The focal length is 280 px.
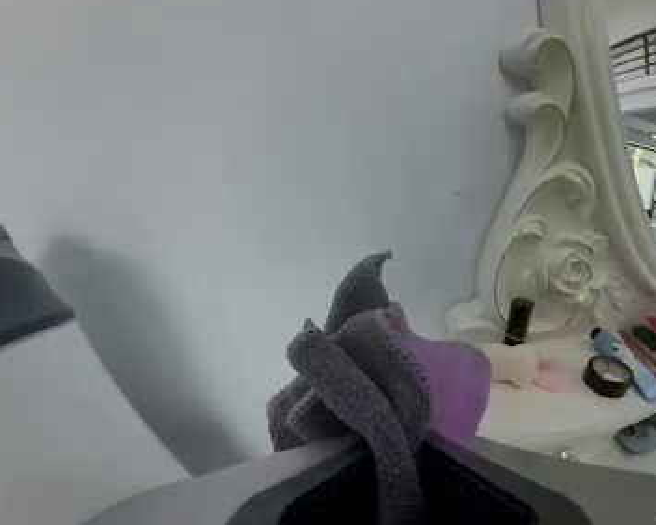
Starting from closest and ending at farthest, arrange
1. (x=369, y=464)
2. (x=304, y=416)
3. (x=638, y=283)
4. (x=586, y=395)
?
(x=369, y=464)
(x=304, y=416)
(x=586, y=395)
(x=638, y=283)

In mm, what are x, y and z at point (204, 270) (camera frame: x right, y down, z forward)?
(-152, 8, 348)

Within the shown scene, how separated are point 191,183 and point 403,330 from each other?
30.3cm

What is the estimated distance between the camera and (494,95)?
229mm

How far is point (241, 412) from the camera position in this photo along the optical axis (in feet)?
1.38

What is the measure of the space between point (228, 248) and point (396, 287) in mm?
198

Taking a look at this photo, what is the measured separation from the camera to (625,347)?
0.19 m

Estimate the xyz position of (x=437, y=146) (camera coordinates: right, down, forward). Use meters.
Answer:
(0.101, -0.117, 0.255)

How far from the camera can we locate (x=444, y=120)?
246mm

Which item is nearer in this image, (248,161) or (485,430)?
(485,430)

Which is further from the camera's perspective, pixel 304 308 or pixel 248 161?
pixel 304 308

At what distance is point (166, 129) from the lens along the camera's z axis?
301mm

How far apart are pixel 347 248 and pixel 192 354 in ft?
0.91

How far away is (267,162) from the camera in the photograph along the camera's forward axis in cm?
29.3

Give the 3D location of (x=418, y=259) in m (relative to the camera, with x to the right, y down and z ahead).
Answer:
(0.098, -0.004, 0.298)

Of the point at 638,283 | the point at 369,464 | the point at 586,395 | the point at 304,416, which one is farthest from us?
the point at 638,283

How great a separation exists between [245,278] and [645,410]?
1.493ft

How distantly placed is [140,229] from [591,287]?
0.55 metres

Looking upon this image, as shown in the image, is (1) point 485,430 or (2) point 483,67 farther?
(2) point 483,67

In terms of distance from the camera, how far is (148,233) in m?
0.35

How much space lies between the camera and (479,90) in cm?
22.9

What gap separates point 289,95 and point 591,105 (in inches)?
11.28

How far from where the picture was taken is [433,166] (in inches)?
10.32
